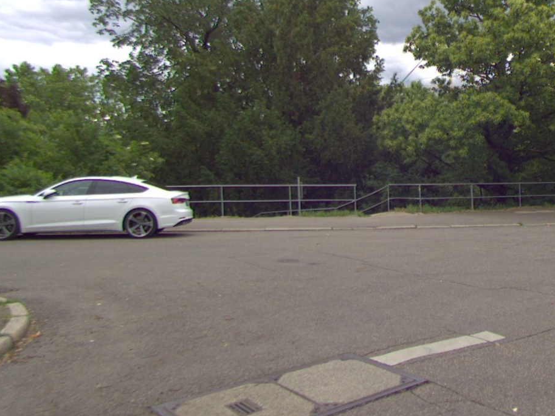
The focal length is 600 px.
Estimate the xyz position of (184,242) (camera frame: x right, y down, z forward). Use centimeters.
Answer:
(-184, 67, 1309)

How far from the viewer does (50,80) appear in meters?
67.2

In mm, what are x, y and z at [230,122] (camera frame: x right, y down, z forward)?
(-1714, -3114, 23281)

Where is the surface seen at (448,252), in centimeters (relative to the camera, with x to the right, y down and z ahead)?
(294, 77, 1019)

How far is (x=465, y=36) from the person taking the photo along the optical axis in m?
19.9

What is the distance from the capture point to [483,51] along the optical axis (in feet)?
65.0

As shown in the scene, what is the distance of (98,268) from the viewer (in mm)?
10038

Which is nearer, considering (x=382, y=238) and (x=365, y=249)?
(x=365, y=249)

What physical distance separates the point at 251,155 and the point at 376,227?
6.47 m

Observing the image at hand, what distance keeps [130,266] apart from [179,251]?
5.69 feet

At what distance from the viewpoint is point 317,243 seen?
40.3 ft

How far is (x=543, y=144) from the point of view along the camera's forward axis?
22.8 metres

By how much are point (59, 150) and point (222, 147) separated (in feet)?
18.2

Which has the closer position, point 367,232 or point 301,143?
point 367,232

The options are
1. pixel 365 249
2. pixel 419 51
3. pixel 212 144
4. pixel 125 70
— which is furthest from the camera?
pixel 125 70

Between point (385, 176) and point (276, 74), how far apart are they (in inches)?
229

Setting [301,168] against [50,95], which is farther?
[50,95]

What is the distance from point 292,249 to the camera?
1138 centimetres

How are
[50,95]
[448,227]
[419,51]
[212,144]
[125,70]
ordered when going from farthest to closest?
[50,95]
[125,70]
[212,144]
[419,51]
[448,227]

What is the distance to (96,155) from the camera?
19.7 metres

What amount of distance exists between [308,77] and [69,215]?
1291 centimetres

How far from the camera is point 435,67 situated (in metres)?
24.3

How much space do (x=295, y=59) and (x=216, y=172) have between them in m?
5.47
